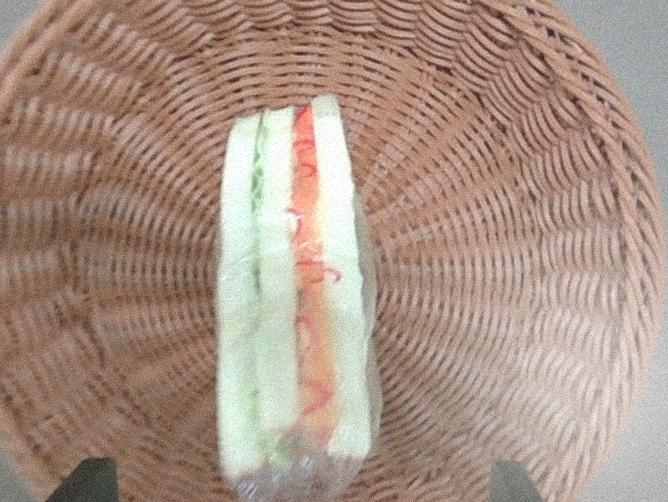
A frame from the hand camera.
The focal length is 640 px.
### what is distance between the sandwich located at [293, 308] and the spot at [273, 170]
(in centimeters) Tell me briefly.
roughly 5.6 cm

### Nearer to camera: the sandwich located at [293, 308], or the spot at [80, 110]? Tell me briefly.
The nearer one is the sandwich located at [293, 308].

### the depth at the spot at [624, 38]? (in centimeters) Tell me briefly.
Somewhere near 28.9 cm.

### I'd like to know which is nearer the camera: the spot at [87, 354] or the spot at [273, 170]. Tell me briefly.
The nearer one is the spot at [273, 170].

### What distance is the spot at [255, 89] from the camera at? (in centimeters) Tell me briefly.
It's 28.8 cm away.

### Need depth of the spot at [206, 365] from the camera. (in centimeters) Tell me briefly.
That's 30.4 cm.

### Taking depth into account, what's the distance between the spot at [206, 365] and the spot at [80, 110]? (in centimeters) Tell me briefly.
Somewhere around 12.8 cm.

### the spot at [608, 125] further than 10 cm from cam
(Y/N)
Y.

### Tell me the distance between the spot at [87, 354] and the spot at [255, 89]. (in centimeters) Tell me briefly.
The distance is about 15.0 cm.

